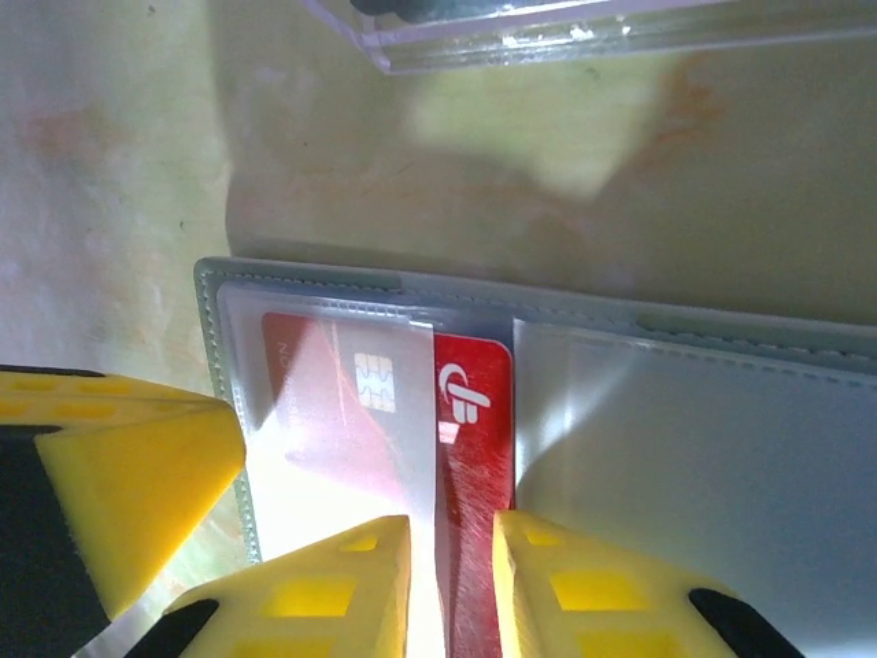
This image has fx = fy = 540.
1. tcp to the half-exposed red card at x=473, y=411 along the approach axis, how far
0.9cm
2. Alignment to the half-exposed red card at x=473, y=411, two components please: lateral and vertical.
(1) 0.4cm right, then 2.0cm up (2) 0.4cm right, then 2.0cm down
1
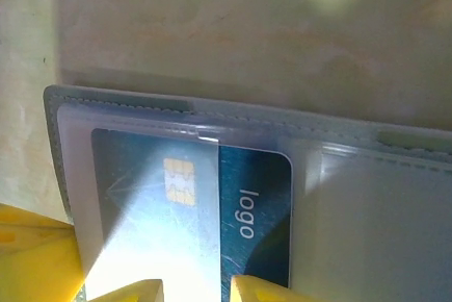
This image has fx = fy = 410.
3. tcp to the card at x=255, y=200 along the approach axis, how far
0.5cm
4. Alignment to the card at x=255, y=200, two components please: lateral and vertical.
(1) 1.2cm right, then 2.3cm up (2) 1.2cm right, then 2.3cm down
1
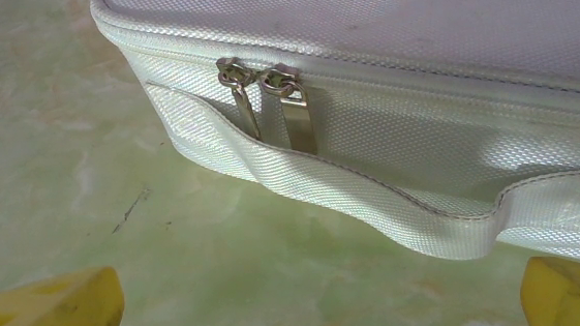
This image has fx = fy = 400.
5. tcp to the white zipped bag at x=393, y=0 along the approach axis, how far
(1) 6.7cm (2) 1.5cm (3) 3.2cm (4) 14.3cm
1
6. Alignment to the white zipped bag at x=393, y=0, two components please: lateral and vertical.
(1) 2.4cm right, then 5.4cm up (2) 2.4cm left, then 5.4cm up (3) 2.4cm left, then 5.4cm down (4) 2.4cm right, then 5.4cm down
1
